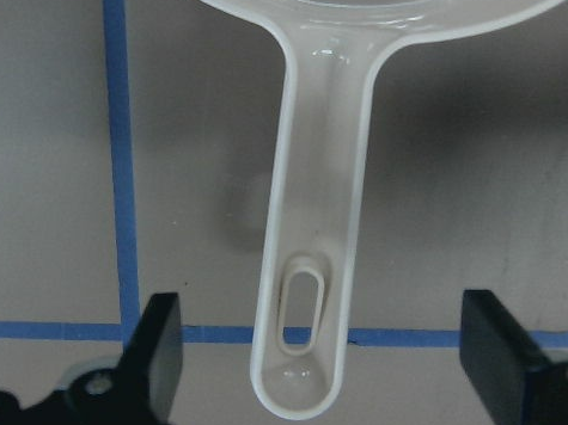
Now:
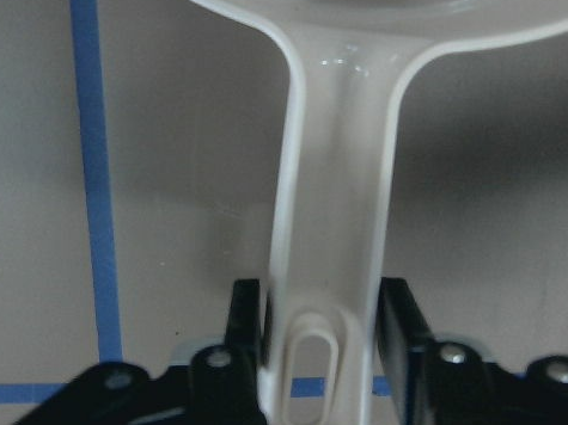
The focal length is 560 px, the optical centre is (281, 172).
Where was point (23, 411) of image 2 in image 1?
[53, 346]
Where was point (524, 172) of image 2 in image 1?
[489, 152]
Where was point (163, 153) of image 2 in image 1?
[178, 127]
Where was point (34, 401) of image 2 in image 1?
[63, 339]
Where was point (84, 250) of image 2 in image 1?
[110, 208]
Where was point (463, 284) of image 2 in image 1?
[435, 250]
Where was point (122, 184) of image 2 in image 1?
[143, 153]
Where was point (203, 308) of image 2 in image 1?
[209, 262]
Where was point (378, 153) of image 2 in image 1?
[350, 126]
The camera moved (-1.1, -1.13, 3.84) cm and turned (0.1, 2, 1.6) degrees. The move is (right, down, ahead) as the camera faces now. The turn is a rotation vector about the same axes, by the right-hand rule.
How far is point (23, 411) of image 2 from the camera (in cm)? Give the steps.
In image 1: (53, 346)
Lens distortion: small
Corrected for the turn = (53, 346) rotated by (-0.1, -2, -1.6) degrees = (35, 356)
Parallax in y = 356 − 411 = -55 px
Pixels from centre = 356 − 172 = 184 px
Depth = (focal length × move down − pixels from centre × move ahead) / parallax = (560 × (-1.13) − 184 × 3.84) / (-55) = (-632.8 − 706.56) / (-55) = -1339.36 / (-55) = 24.4 cm
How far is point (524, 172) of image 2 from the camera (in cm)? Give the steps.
In image 1: (489, 152)
Lens distortion: small
Corrected for the turn = (489, 152) rotated by (-0.1, -2, -1.6) degrees = (466, 148)
Parallax in x = 466 − 524 = -58 px
Pixels from centre = 466 − 281 = 185 px
Depth = (focal length × move right − pixels from centre × move ahead) / parallax = (560 × (-1.1) − 185 × 3.84) / (-58) = (-616 − 710.4) / (-58) = -1326.4 / (-58) = 22.9 cm
